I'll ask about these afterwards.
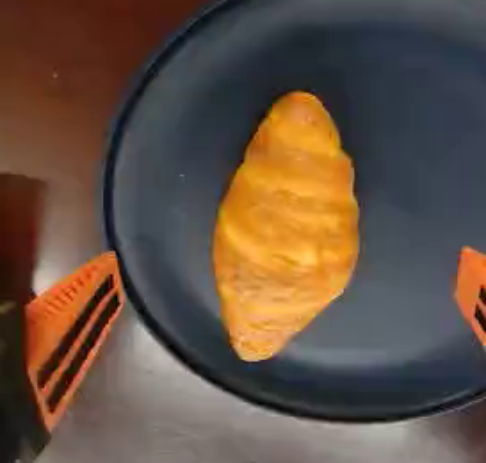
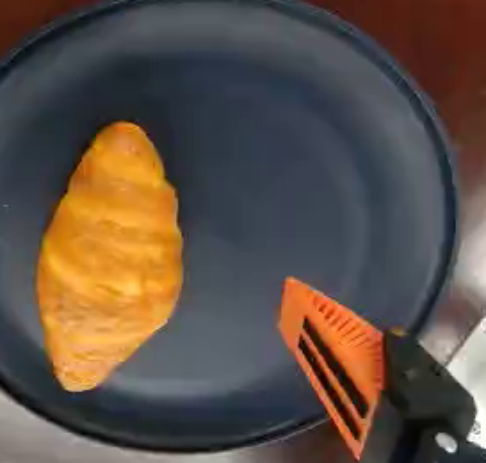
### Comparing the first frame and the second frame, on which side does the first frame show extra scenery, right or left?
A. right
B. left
B

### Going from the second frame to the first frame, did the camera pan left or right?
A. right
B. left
B

